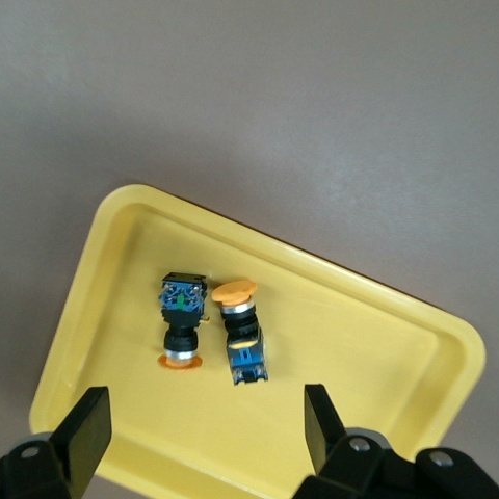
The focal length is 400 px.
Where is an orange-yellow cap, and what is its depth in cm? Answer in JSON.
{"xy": [234, 293], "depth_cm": 31.4}
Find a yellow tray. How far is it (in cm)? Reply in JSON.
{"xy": [398, 363], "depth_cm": 35.0}
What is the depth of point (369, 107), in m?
0.313
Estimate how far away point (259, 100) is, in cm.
31.9
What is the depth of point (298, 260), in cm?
31.3
